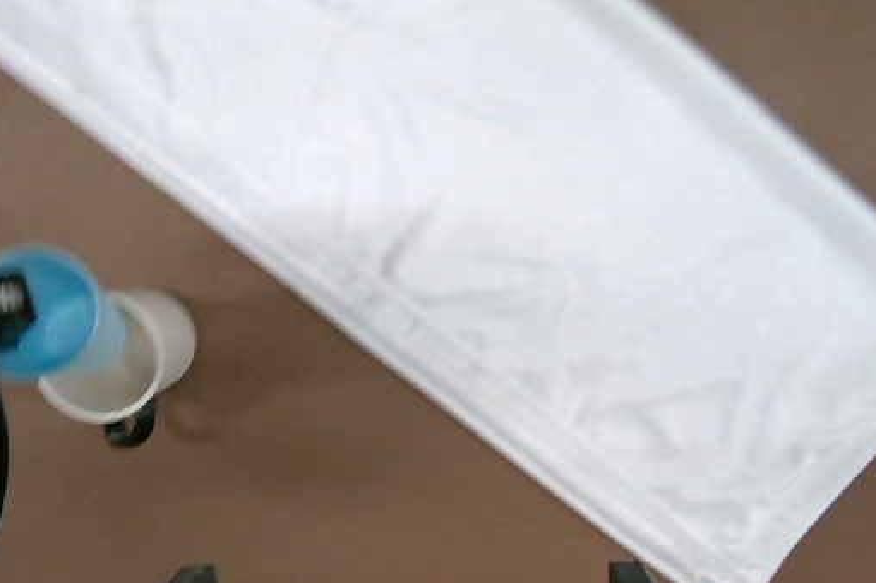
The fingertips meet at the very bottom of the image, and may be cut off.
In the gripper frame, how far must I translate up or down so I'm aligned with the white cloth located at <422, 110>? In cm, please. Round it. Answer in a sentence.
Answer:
In gripper coordinates, the vertical correction needed to align with the white cloth located at <422, 110> is 19 cm up.
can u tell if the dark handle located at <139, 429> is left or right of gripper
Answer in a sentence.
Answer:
Relative to the gripper, the dark handle located at <139, 429> is on the left.
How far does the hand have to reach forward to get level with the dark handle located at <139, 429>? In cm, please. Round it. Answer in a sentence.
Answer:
The approach-axis offset between the TCP and the dark handle located at <139, 429> is 36 cm.
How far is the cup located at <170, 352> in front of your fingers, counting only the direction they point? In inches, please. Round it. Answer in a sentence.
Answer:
The cup located at <170, 352> lies ahead of the gripper tips, along the gripper axis, by 13 in.
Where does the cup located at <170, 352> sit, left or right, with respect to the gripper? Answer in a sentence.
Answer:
To grasp the cup located at <170, 352>, the jaws have to slide left.
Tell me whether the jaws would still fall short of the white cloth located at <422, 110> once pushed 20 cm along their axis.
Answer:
Yes
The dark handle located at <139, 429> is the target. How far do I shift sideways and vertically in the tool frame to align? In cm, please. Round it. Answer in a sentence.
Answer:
The in-plane displacement from the gripper axis to the dark handle located at <139, 429> amounts to 24 cm left and 6 cm down.
